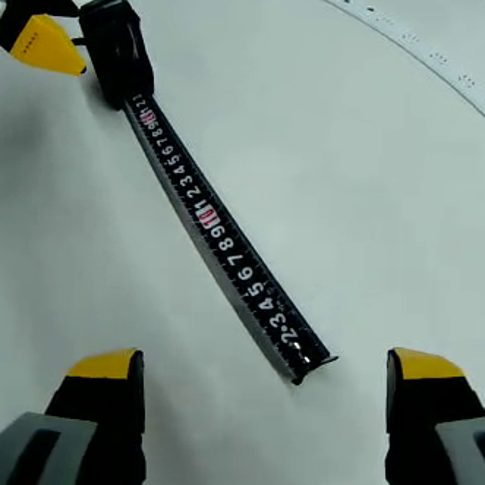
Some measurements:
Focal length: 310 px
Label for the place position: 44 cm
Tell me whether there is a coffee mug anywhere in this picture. No, there isn't.
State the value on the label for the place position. 44 cm
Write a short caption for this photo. An extended black tape measure lies on a white surface between two gripper fingers.
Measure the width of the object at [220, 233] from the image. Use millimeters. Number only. 27
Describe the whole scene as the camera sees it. A black measuring tape with white and red numbers is pulled out across a plain white surface. Two black and yellow gripper fingers show at the bottom corners, and another black and yellow object is near the case at the top left. Part of a curved white strip with small markings crosses the top right.
